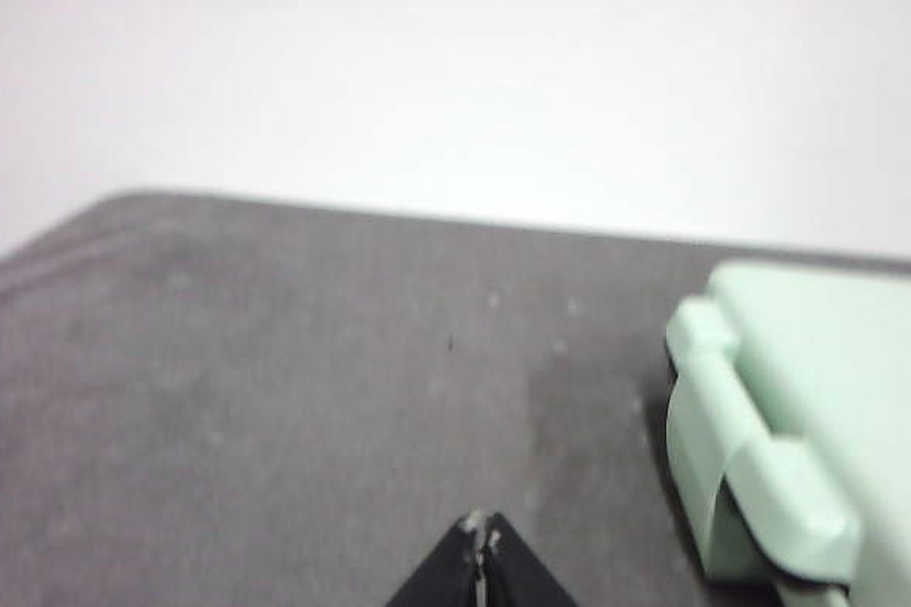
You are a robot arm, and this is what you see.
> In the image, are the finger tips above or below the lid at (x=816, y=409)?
below
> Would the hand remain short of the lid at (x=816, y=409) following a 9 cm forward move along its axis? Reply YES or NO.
YES
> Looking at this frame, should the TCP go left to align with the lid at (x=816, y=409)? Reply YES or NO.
NO
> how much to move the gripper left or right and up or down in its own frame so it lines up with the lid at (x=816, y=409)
12.6 cm to the right; 3.6 cm down
